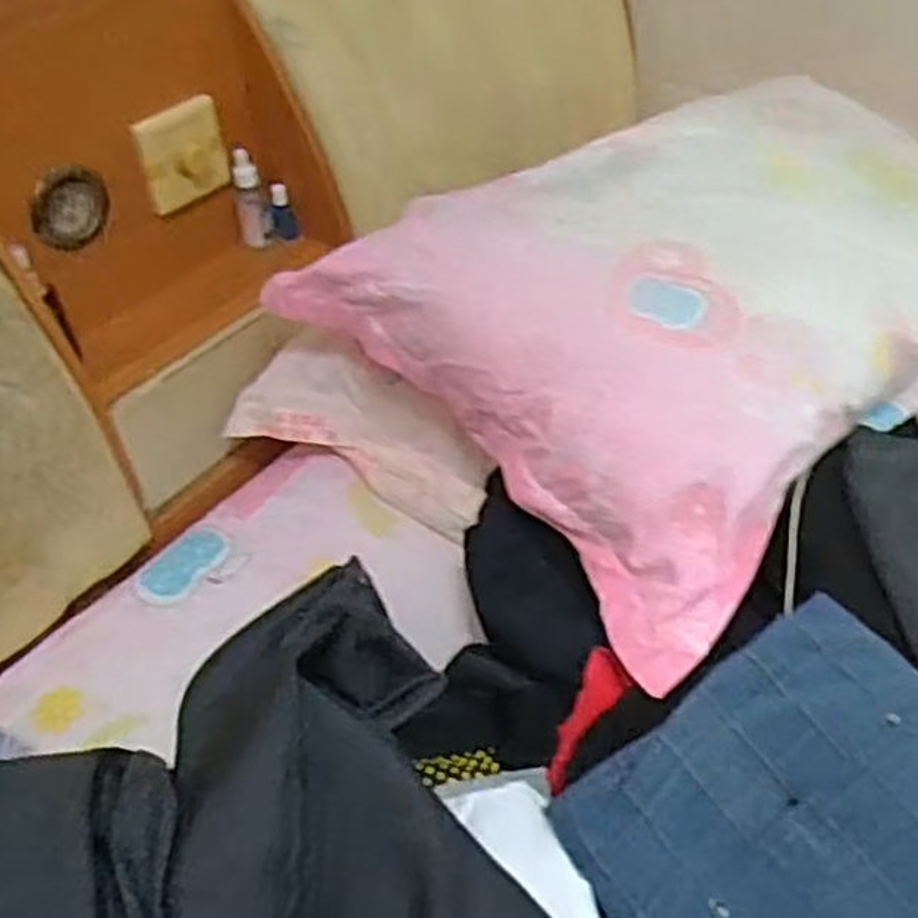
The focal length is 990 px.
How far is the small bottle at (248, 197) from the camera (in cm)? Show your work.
Edge pixels: (241, 146), (258, 249)
Actual span ~ 10.5 cm
Span in pixels = sqrt((258 - 241)**2 + (249 - 146)**2) = 104 px
Depth = focal length * actual span / span in pixels = 990 * 10.5 / 104 = 100.0 cm
